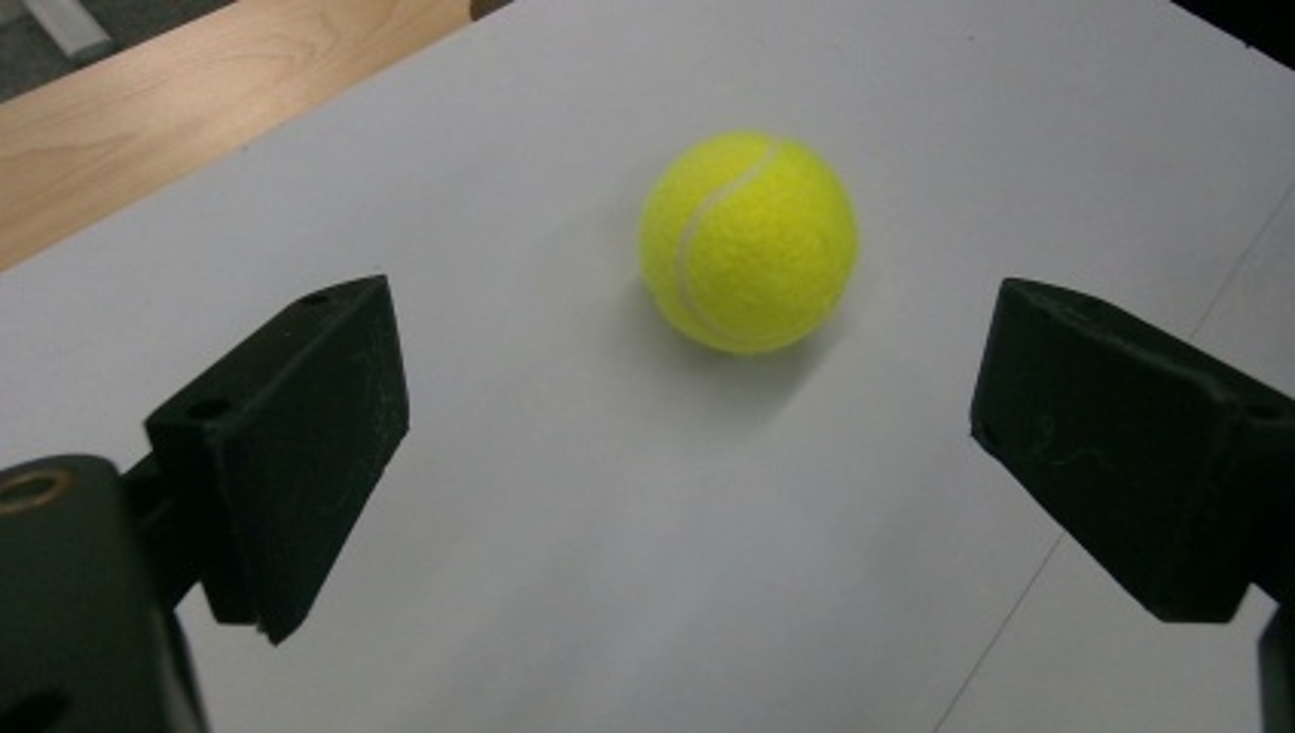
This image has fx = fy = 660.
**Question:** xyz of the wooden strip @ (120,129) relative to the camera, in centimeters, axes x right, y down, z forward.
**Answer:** [-21.6, -9.7, 27.0]

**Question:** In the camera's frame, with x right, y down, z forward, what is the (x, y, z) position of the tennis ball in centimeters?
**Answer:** [2.8, -3.4, 17.6]

